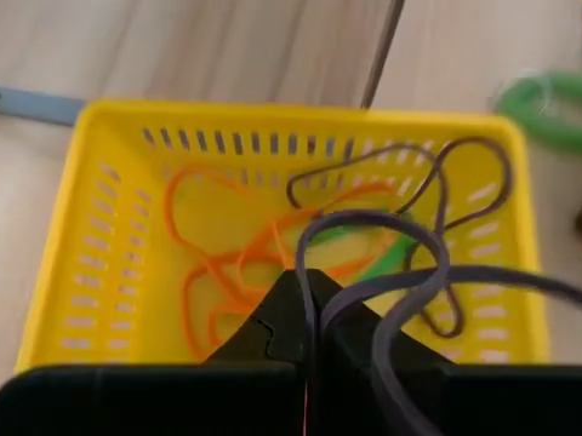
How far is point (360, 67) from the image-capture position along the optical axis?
210 mm

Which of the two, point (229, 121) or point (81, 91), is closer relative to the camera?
point (229, 121)

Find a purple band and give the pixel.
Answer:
(410, 273)

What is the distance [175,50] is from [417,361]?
20.8 centimetres

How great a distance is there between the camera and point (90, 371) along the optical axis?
35mm

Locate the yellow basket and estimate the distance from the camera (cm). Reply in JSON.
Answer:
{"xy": [96, 242], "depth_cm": 13.8}

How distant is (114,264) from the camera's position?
149 millimetres

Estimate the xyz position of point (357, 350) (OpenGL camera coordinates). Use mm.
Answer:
(11, -21, -64)

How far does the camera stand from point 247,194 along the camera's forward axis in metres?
0.177

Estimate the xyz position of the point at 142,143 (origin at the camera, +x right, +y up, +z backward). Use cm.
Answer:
(-5.8, 2.9, -15.0)

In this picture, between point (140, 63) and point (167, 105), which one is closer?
point (167, 105)

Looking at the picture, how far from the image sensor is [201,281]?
0.549 ft

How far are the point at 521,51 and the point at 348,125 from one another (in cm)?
13.8

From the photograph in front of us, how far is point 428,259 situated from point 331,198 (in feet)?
0.159

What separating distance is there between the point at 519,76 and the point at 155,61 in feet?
0.628

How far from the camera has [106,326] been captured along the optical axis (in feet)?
0.472

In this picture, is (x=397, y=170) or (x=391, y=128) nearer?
(x=391, y=128)

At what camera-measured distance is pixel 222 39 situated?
21.5 centimetres

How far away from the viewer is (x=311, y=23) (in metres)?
0.219
